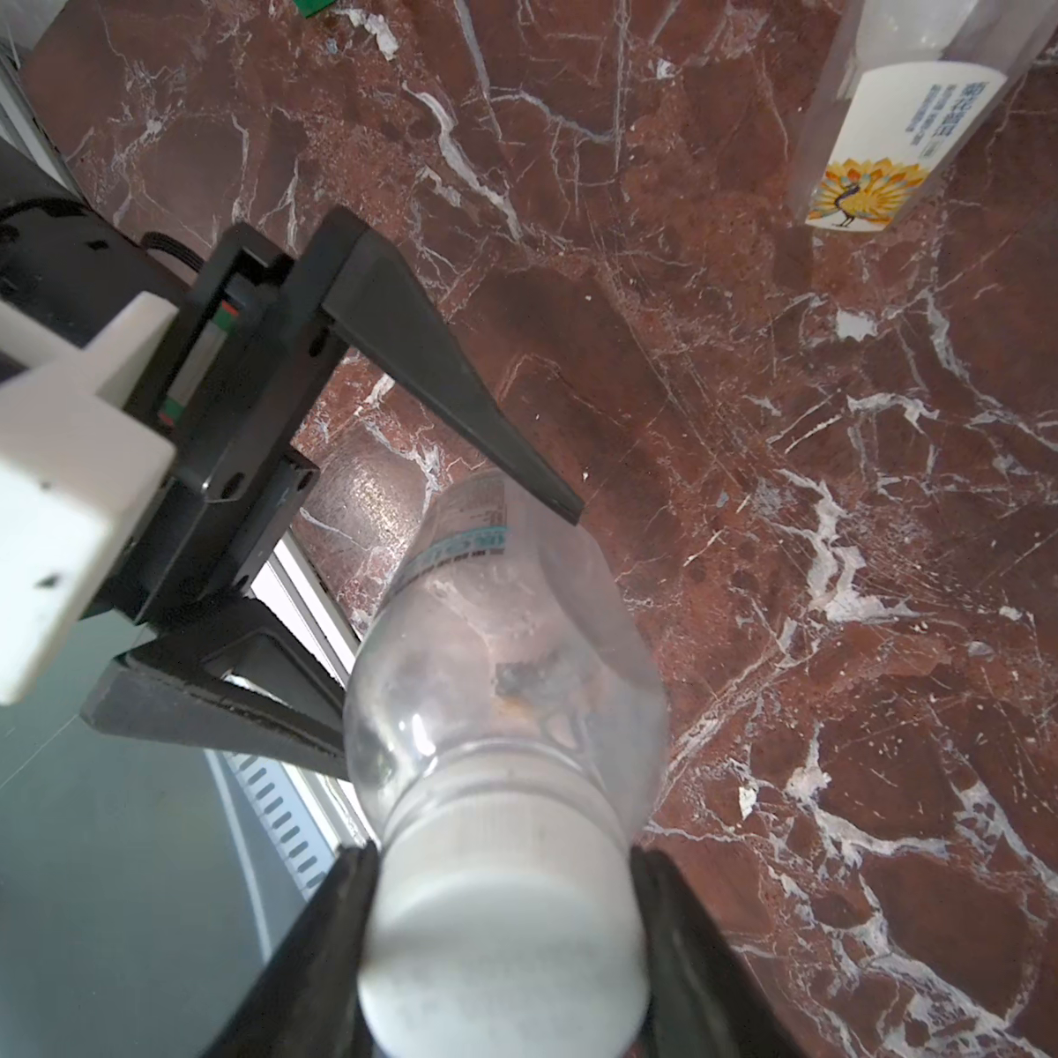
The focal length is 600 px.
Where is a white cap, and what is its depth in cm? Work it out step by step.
Pixel: (503, 964)
Endpoints: (373, 906), (636, 906)
Span in the image = 636 − 373 = 263 px
True span ≈ 3.4 cm
Distance from the camera = focal length × true span / span in the image = 600 × 3.4 / 263 = 7.8 cm
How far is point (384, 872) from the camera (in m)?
0.082
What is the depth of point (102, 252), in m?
0.156
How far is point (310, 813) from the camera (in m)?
0.413
